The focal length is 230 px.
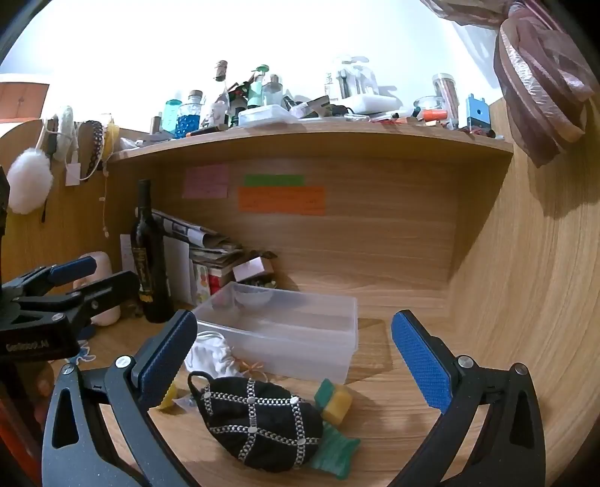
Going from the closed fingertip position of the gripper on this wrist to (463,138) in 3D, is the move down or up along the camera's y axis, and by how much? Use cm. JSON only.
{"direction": "up", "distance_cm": 18.4}

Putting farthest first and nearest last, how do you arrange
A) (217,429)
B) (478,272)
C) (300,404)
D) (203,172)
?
1. (203,172)
2. (478,272)
3. (300,404)
4. (217,429)

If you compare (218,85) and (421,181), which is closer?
(218,85)

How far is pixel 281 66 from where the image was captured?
1.521 ft

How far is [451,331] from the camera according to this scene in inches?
15.22

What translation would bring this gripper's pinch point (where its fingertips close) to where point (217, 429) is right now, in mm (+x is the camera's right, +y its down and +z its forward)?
(-75, 138, 31)

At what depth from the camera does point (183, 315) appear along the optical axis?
0.299 ft

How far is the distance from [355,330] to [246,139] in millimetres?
320

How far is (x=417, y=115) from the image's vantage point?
239 millimetres

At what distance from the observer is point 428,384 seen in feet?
0.212

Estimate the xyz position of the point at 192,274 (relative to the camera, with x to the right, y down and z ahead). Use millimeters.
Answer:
(-229, 58, 475)

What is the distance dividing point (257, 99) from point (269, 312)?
0.447m

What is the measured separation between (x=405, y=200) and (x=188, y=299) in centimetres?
54.7

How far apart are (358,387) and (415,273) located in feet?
1.041

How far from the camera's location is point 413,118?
0.238 m

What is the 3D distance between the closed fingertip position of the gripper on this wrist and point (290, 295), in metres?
0.315

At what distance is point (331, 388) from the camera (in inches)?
8.97

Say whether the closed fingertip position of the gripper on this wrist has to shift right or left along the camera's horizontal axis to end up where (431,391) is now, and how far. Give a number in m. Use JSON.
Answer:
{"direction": "right", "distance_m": 0.049}

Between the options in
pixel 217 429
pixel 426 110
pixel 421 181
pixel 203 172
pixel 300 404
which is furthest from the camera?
pixel 203 172

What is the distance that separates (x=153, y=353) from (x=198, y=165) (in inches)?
22.93

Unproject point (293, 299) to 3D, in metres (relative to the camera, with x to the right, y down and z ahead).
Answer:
(-0.003, 0.100, 0.439)

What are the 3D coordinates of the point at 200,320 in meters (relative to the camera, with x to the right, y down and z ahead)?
(-0.157, 0.120, 0.347)

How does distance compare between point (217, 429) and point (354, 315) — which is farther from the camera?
point (354, 315)

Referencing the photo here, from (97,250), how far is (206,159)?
1.097 feet

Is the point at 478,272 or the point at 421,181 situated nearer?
the point at 478,272

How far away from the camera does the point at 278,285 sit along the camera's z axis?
22.54 inches

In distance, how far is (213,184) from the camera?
55.3cm
